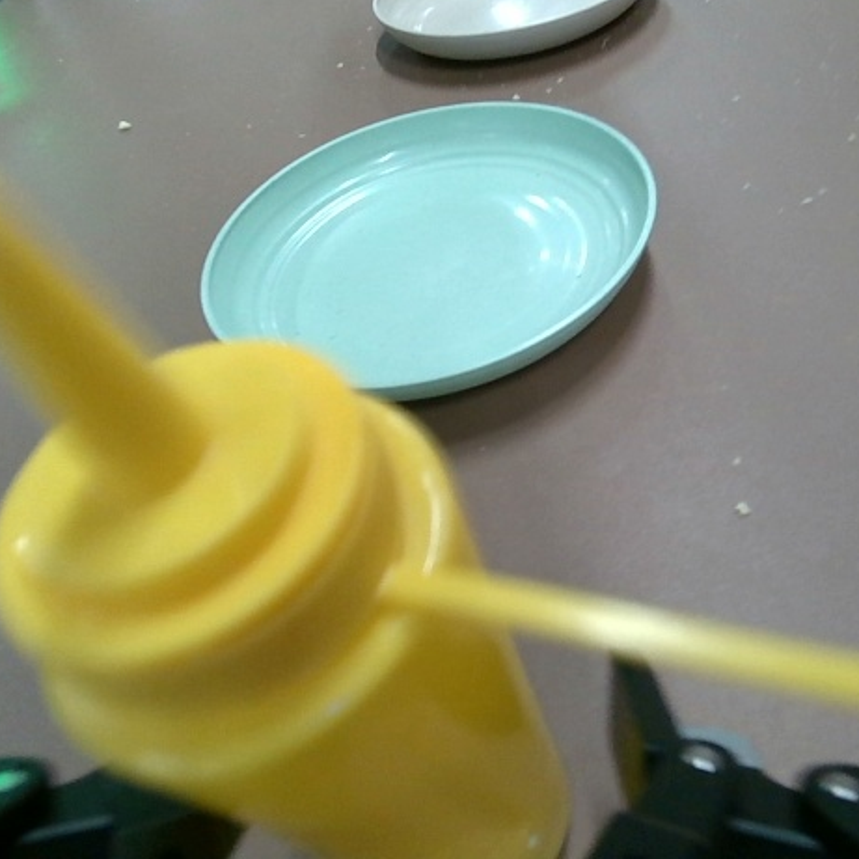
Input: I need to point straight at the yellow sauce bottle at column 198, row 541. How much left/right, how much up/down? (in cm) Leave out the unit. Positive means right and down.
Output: -2, -6
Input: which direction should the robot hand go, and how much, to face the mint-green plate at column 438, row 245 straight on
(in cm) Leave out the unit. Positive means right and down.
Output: -2, -12
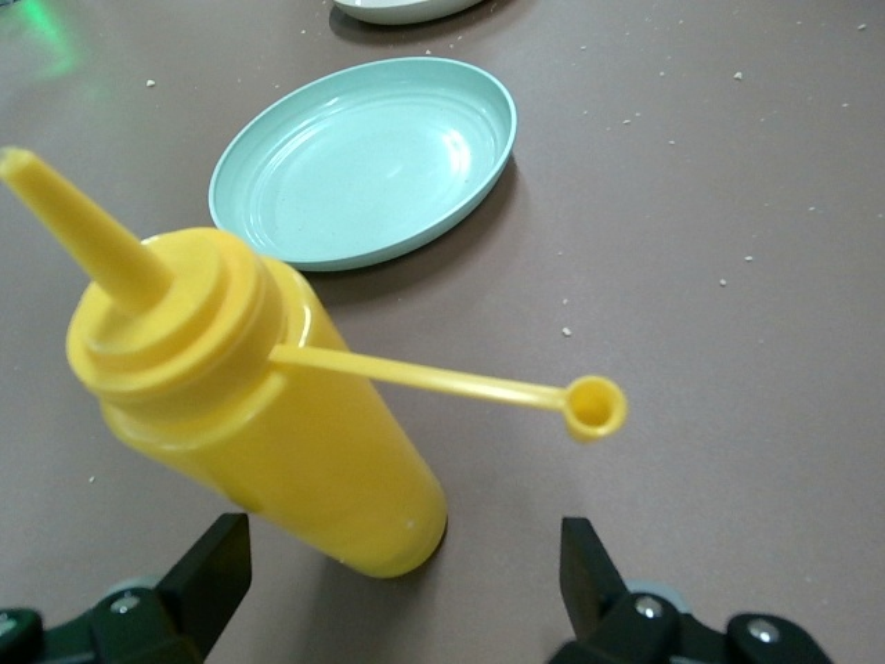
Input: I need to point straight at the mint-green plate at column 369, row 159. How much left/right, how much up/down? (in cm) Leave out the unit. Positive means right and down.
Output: -4, -15
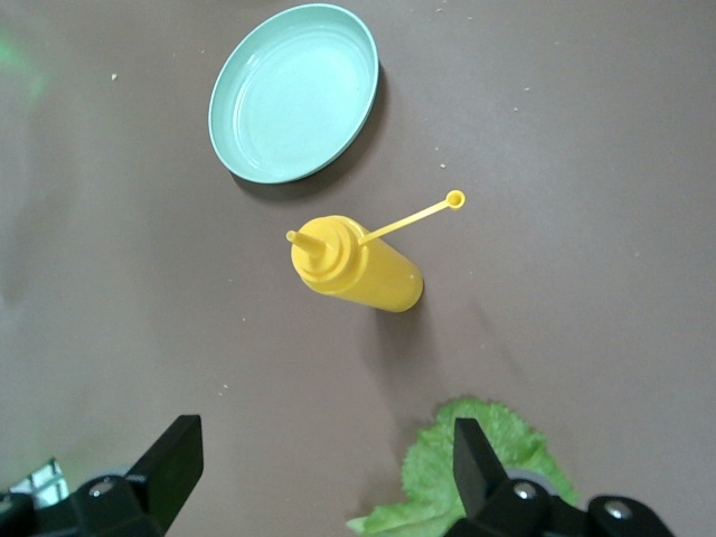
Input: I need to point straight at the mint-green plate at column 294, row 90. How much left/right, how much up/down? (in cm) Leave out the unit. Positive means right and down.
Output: -6, -22
